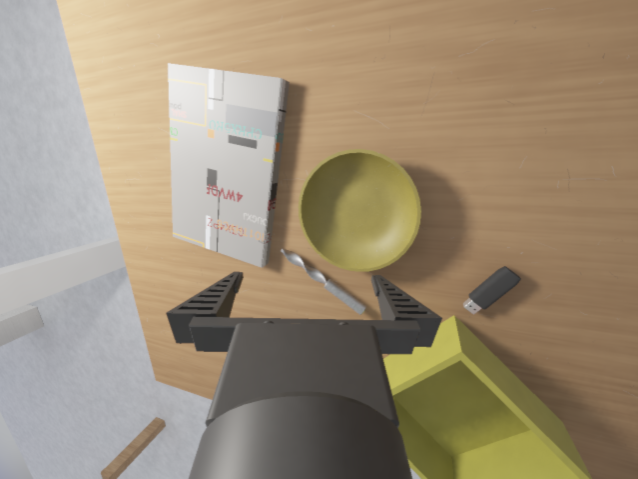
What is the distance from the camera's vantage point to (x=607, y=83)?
190 millimetres

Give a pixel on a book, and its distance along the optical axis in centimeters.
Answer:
[226,158], 29.7 centimeters

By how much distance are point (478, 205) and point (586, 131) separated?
0.281ft

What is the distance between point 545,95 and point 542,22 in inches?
1.93

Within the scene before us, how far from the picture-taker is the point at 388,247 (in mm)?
265

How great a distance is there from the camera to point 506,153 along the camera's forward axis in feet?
0.726

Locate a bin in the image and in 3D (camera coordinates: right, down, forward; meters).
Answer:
(472,418), at (0.171, 0.198, 0.299)

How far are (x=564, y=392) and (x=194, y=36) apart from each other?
0.519 m

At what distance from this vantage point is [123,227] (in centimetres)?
41.3

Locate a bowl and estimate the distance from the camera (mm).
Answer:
(359, 210), 273 mm

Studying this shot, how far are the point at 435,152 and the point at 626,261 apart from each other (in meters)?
0.172

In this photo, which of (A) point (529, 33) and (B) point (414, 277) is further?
(B) point (414, 277)

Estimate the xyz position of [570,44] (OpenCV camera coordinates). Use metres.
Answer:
(0.179, -0.138, 0.190)

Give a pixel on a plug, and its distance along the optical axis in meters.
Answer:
(491, 289), 0.245 meters

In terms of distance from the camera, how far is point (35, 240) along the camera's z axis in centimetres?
185.8

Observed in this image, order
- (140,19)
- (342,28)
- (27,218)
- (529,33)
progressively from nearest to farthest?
(529,33) → (342,28) → (140,19) → (27,218)

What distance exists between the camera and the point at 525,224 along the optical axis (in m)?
0.231

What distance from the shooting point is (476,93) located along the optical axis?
0.217 meters

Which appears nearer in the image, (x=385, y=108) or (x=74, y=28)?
(x=385, y=108)

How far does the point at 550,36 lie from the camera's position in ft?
0.632

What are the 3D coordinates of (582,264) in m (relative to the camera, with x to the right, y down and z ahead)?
(0.221, 0.021, 0.226)
